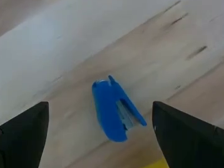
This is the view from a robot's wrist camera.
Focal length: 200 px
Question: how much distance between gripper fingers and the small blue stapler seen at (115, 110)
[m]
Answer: 0.018 m

